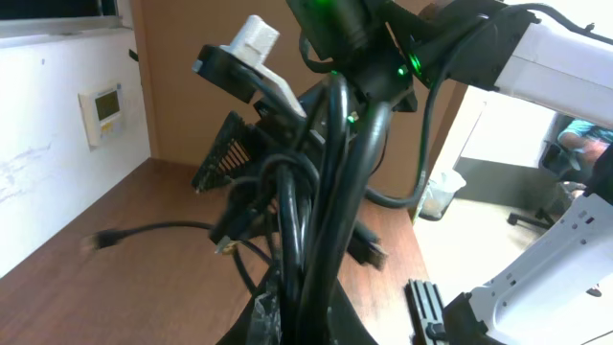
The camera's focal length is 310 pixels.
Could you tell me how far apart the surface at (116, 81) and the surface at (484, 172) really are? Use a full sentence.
A straight line from the surface at (116, 81) to the surface at (484, 172) would be 2.68 m long.
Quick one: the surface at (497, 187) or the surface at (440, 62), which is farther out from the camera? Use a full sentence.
Looking at the surface at (440, 62) and the surface at (497, 187), the one further back is the surface at (497, 187).
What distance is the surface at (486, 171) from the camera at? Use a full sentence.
The image puts the surface at (486, 171) at a depth of 2.58 m.
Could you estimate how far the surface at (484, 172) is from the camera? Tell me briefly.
The surface at (484, 172) is at a depth of 2.58 m.
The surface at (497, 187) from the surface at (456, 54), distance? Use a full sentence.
distance from the surface at (497, 187) to the surface at (456, 54) is roughly 2.85 m
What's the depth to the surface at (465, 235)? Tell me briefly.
The surface at (465, 235) is at a depth of 2.29 m.
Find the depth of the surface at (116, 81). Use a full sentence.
The surface at (116, 81) has a depth from the camera of 0.76 m.
